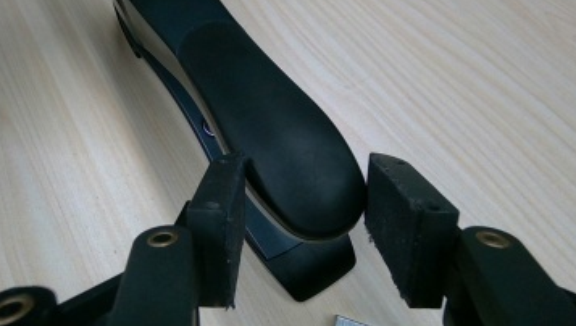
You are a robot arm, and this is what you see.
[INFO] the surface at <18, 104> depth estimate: 0.227 m
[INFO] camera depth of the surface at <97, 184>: 0.207 m
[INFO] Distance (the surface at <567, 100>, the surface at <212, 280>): 0.261 m
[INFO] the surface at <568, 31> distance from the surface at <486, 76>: 0.078 m
